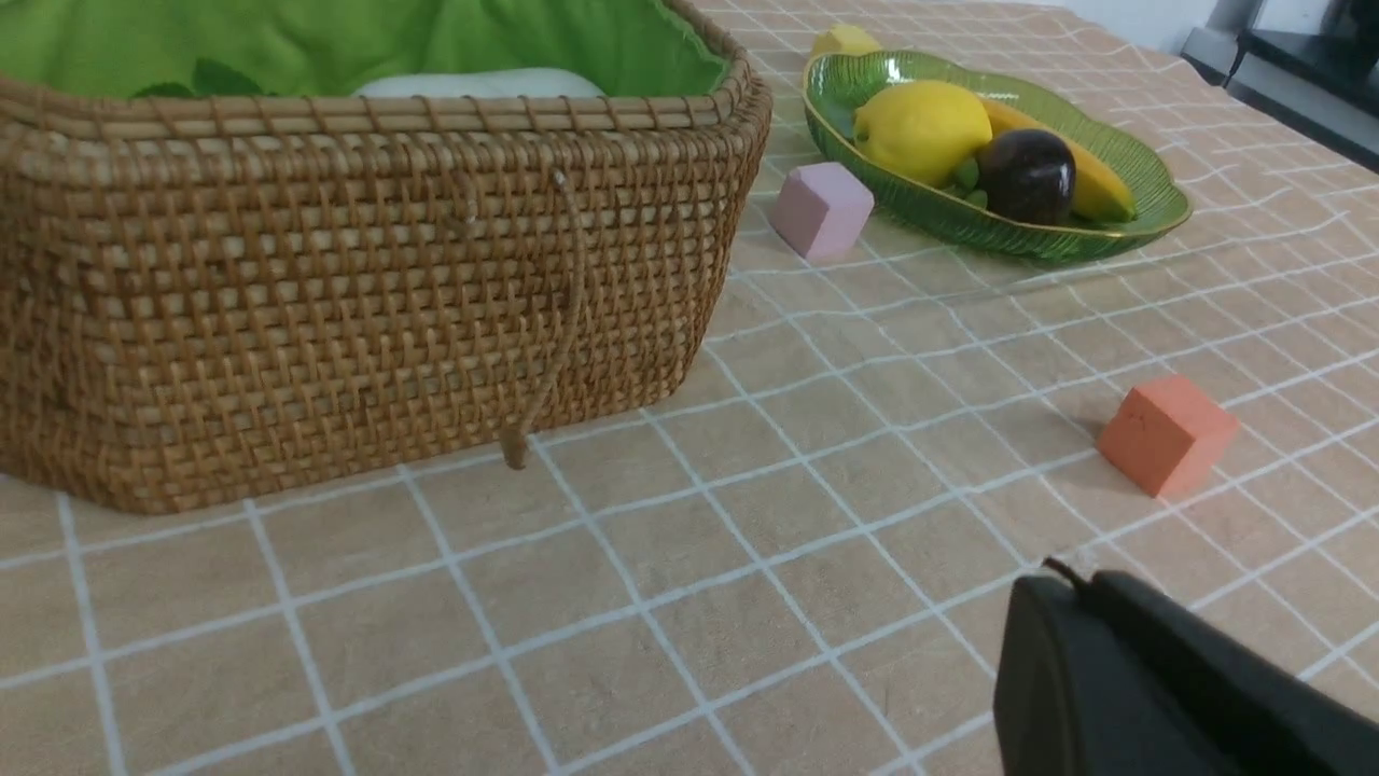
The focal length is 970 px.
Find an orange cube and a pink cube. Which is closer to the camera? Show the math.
Orange cube: at (1165, 433), depth ≈ 40.5 cm
Pink cube: at (822, 207), depth ≈ 49.1 cm
Comparison: 40.5 < 49.1
Closer: orange cube
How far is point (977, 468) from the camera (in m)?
0.40
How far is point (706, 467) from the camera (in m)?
0.36
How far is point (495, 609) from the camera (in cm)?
29.1
